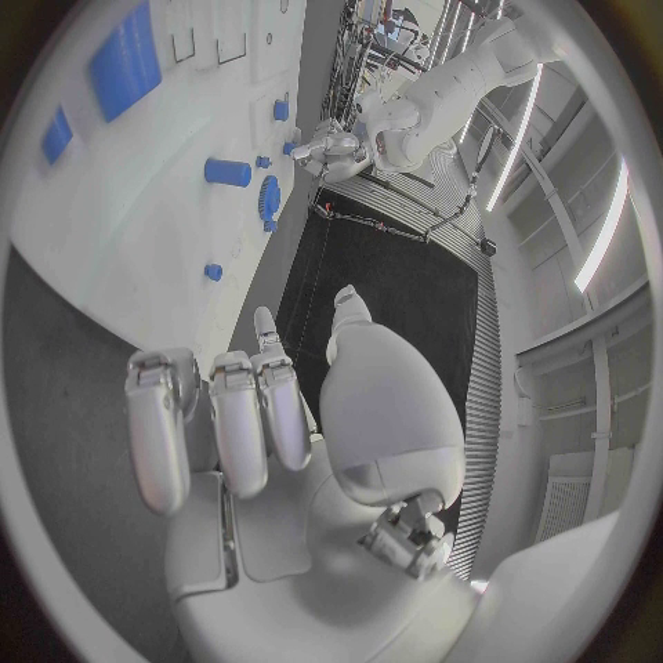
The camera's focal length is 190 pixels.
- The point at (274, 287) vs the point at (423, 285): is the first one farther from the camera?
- no
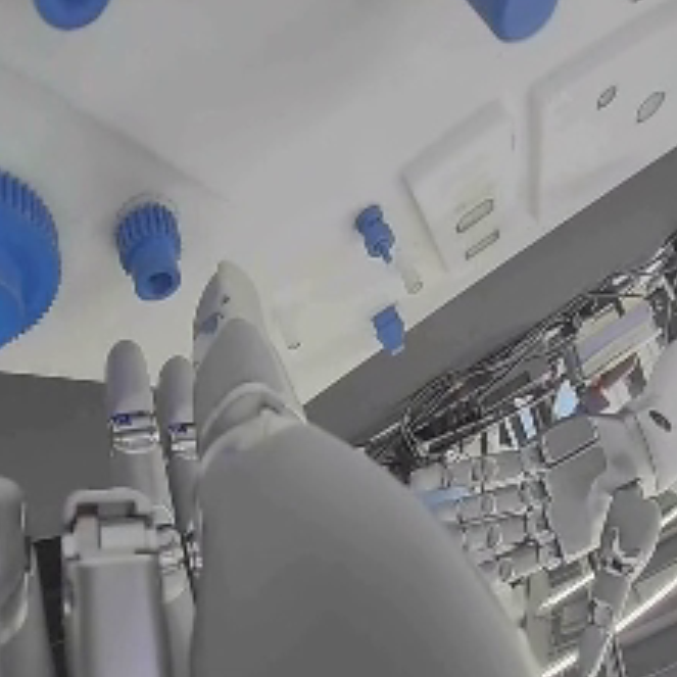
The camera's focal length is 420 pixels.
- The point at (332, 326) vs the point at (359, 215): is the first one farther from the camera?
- yes
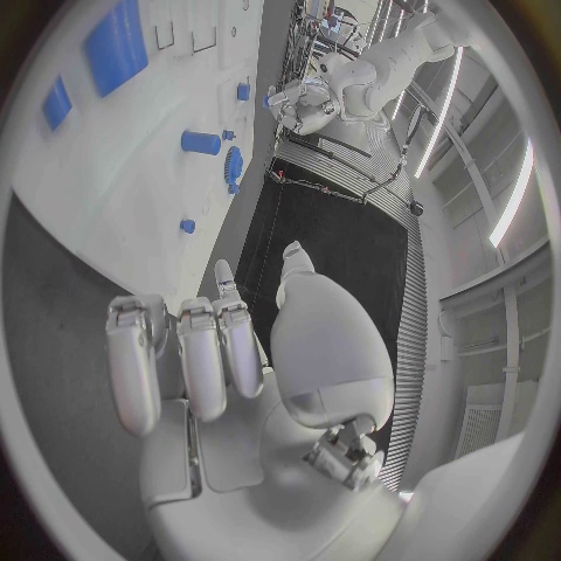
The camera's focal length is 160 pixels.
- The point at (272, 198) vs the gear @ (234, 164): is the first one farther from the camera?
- yes
